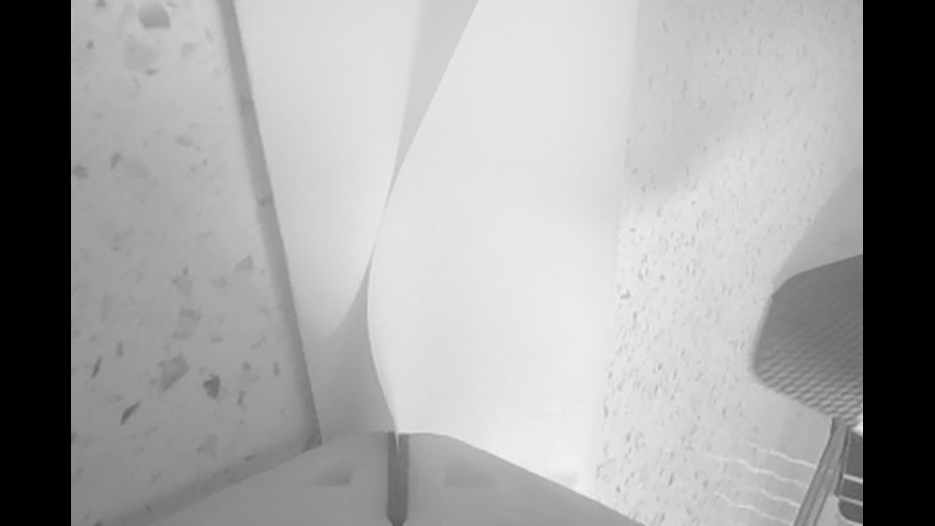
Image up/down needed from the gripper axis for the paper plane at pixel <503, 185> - up
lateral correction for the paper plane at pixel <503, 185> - right
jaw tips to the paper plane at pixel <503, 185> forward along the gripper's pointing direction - 2 cm
